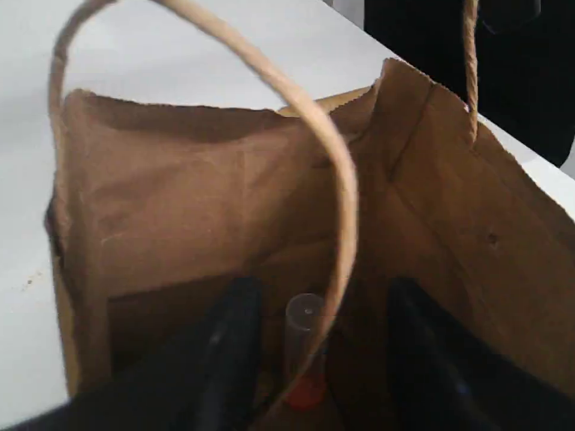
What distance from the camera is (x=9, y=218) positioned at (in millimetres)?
538

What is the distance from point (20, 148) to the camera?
61.1 cm

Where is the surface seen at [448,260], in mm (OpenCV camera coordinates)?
(73, 20, 245)

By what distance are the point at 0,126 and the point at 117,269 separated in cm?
43.9

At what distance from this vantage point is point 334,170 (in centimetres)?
29.9

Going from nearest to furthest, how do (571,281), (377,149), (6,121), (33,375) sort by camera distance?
1. (571,281)
2. (377,149)
3. (33,375)
4. (6,121)

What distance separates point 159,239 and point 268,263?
0.074 m

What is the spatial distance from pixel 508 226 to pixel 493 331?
0.047m

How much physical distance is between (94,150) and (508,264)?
182 mm

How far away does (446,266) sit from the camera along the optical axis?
24.8cm

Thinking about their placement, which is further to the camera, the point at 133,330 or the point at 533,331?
the point at 133,330

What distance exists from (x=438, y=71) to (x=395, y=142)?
59.9cm

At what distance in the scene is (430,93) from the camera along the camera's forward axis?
230mm

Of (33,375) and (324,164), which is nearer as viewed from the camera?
(324,164)

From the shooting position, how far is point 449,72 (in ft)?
2.591

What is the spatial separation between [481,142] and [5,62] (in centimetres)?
70.1

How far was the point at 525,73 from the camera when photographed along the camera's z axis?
0.737 m

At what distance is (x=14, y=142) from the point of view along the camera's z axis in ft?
2.028

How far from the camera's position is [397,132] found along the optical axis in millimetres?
257

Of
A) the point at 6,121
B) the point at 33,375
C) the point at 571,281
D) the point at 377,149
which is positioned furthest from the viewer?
the point at 6,121

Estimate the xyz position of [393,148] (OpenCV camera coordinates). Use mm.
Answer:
(52, -33, 263)

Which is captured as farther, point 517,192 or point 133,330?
point 133,330

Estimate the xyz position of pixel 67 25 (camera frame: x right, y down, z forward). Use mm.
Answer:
(-308, -268, 783)
